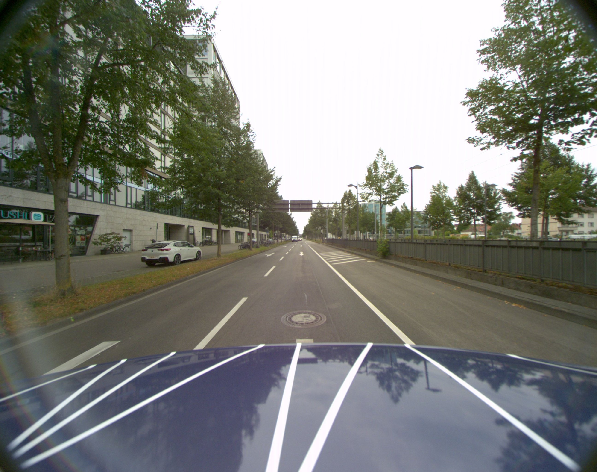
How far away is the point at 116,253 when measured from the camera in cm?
2012

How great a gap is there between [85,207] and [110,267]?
9804 millimetres

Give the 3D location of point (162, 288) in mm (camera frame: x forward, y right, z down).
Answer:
(6985, -4568, 1676)

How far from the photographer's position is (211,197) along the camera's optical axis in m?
13.6

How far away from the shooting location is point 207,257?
19.2 metres

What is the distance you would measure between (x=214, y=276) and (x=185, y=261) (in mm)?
5814

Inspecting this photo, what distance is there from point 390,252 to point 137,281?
1242 cm

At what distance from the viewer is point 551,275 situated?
14.4 feet

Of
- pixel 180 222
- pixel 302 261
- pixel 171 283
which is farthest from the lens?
pixel 180 222

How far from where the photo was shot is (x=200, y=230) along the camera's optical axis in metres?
39.3

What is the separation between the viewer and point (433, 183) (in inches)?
990

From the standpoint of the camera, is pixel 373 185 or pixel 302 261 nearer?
pixel 302 261

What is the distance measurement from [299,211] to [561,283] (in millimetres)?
27252

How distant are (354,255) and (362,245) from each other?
5.01ft

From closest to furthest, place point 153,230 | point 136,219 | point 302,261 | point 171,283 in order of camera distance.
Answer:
point 171,283, point 302,261, point 136,219, point 153,230

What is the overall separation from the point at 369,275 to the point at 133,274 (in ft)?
37.8

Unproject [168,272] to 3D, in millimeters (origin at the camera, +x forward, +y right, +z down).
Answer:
(10191, -6380, 1651)

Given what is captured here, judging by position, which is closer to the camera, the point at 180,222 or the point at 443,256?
the point at 443,256

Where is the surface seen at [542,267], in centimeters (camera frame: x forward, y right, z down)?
(456, 527, 64)

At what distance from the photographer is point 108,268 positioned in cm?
1271

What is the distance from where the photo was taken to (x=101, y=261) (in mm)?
15602

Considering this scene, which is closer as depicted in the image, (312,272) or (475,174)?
(312,272)

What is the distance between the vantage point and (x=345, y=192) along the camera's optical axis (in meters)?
25.3
